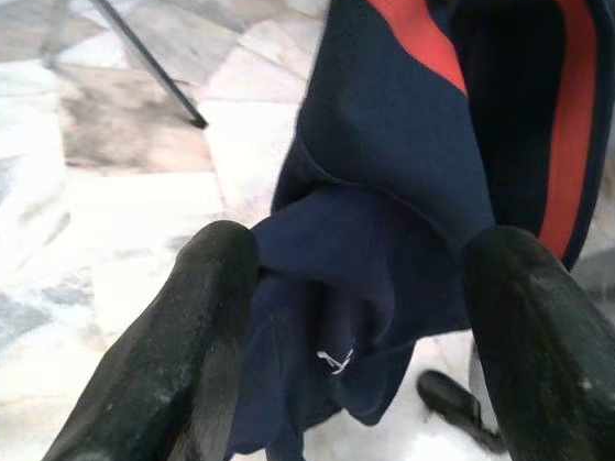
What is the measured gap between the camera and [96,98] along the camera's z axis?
1.029 metres

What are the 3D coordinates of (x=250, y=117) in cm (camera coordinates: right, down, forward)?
(-13.4, -26.5, 104.7)

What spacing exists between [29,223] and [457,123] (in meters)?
0.944

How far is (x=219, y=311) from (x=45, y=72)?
1.215m

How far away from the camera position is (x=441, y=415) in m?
0.722

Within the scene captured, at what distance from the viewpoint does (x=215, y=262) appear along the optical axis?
3.03 inches

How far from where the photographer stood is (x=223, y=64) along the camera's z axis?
112.1cm

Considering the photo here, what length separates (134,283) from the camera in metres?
0.825

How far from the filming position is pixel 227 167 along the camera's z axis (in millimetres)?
970

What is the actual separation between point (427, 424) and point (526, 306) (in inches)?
29.80

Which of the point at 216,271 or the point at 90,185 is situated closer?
the point at 216,271

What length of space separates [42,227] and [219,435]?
937mm

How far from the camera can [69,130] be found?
980 mm

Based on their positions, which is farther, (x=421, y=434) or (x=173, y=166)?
(x=173, y=166)

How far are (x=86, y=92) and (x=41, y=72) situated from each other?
125 mm

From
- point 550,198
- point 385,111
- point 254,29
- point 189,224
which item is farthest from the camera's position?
point 254,29

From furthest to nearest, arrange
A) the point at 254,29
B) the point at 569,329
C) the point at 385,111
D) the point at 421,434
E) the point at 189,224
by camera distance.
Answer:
the point at 254,29, the point at 189,224, the point at 421,434, the point at 385,111, the point at 569,329

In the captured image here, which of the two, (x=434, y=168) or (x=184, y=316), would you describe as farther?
(x=434, y=168)

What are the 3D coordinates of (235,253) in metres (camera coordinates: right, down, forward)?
(-0.014, 0.005, 0.086)

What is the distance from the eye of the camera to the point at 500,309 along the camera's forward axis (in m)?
0.079

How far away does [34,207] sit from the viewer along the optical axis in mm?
883

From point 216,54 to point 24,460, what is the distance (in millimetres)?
936

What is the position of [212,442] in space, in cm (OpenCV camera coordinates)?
(-1.4, 3.2, 6.7)
